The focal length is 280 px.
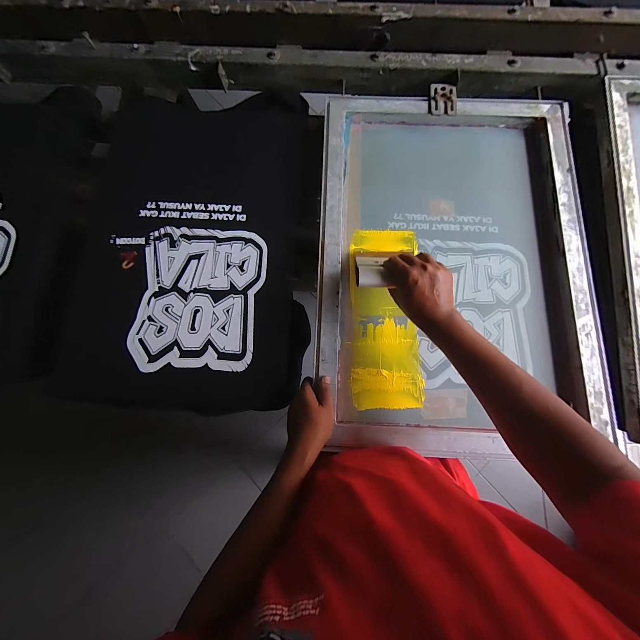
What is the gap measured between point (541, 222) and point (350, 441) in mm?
528

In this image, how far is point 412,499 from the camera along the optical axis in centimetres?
26.8

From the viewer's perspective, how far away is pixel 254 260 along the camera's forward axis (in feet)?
1.704

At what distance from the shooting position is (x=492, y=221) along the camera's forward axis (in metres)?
0.531

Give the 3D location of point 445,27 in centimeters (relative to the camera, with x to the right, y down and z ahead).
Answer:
(27.1, -63.2, 59.7)

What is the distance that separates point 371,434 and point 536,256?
1.455ft

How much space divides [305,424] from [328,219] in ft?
1.171

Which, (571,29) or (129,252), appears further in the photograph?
(571,29)

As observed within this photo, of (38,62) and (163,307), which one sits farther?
(38,62)

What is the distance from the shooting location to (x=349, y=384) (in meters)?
0.473

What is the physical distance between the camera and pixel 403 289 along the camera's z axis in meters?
0.399

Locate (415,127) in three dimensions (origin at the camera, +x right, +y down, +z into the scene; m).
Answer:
(0.197, -0.396, 0.570)

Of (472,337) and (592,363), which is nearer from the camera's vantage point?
(472,337)

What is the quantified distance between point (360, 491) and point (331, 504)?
1.35 inches

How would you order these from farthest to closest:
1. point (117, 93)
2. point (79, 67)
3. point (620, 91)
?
point (117, 93) > point (79, 67) > point (620, 91)

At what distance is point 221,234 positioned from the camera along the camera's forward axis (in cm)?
52.9

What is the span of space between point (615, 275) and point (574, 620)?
0.557 m

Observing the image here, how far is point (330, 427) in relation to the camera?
418 millimetres

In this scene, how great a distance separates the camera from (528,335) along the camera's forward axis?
484mm

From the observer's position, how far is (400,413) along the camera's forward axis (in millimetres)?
465

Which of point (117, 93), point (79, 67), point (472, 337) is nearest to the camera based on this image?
point (472, 337)

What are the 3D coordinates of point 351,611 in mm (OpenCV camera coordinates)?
(21, 197, 187)

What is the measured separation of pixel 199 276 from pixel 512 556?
1.777ft
